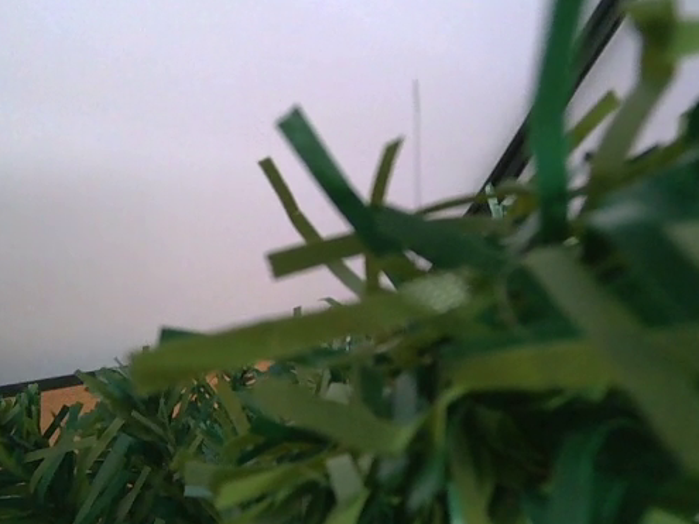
distance from the surface at (314,194) to the surface at (172,133) is roughly 18.7 cm
By my estimate, the surface at (124,50) is 39.4 cm from the camera.
The surface at (172,133) appears at a camera distance of 46.0 cm.
The camera's distance to the surface at (383,126) comes out to 60.4 cm.
Seen from the camera, the surface at (60,6) lies at a depth of 35.4 cm.
